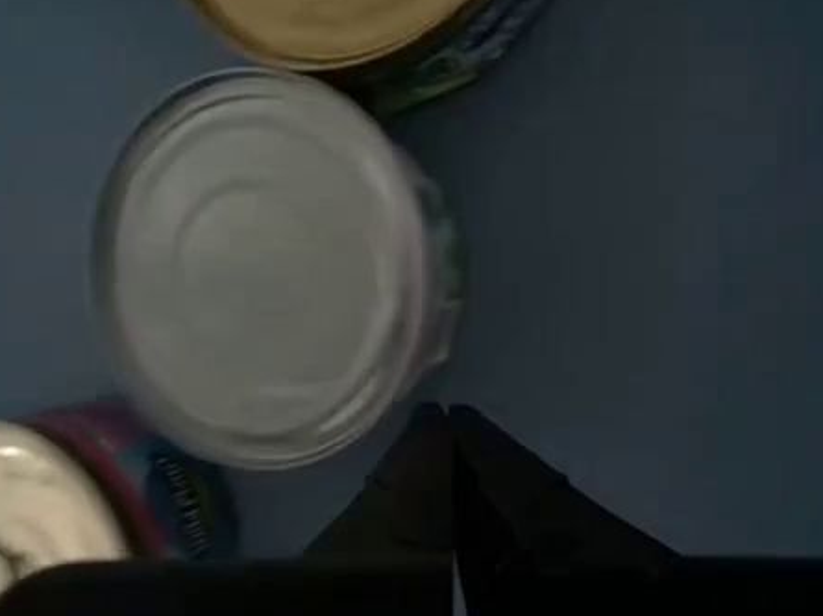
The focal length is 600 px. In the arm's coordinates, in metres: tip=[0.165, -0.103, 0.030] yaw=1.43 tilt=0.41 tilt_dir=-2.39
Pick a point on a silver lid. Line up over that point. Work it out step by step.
Silver lid: at (267, 271)
Going straight down, the gripper lands at: (496, 384)
Error right in the image ≈ -0.039 m
Error up in the image ≈ 0.029 m
Image right, in the arm's axes = (cos(yaw), sin(yaw)) = (cos(1.43), sin(1.43)) = (0.140, 0.990)
Image up, in the arm's axes = (-sin(yaw), cos(yaw)) = (-0.990, 0.140)
Move = error right × image right + error up × image up = -0.039 × (0.140, 0.990) + 0.029 × (-0.990, 0.140) = (-0.034, -0.035) m
Target = tip + move = (0.165, -0.103) + (-0.034, -0.035) = (0.131, -0.138) m
Length of the move = √((-0.034)² + (-0.035)²) = 0.049 m
Lined up before the move (within 0.02 m)? 0.049 ≥ 0.02, so no
